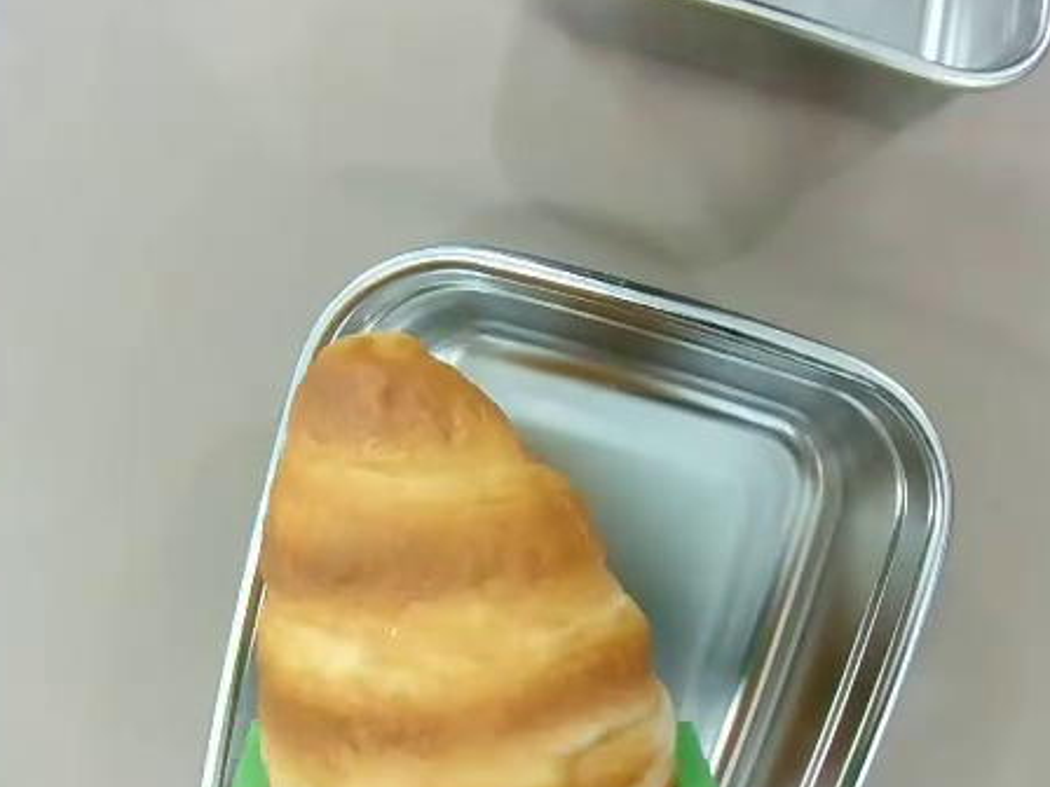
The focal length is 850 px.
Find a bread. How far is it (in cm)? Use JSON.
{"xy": [465, 710], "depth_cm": 9.8}
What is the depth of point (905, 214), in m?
0.190
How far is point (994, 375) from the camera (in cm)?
19.2
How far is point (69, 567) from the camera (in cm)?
22.9
